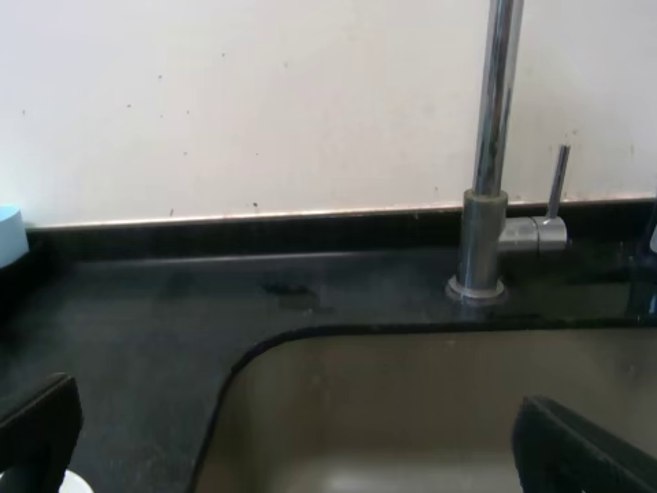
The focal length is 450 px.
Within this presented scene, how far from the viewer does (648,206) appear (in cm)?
49.7

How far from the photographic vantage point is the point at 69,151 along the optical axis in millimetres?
480

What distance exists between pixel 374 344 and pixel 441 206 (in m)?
0.217

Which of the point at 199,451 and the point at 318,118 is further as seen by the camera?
the point at 318,118

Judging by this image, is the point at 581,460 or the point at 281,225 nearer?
the point at 581,460

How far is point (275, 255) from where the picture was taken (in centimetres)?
50.1

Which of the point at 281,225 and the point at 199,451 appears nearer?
the point at 199,451

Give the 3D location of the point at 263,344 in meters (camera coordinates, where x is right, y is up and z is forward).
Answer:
(-0.054, -0.081, 0.365)

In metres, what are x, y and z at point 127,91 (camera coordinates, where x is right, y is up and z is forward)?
(-0.212, 0.164, 0.458)

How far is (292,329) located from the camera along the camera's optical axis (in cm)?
38.1

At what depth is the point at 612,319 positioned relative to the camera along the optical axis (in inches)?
15.39

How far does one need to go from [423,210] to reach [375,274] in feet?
0.323

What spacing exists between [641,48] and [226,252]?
468 mm

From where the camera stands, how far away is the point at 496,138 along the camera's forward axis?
37.6 centimetres

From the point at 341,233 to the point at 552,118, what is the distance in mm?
250

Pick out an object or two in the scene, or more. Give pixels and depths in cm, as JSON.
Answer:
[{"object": "chrome tap", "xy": [489, 137], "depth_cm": 37.7}, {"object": "pale wall", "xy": [270, 111], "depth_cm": 47.1}]

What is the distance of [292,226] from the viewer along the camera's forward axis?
49.7cm

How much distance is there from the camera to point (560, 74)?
464 millimetres
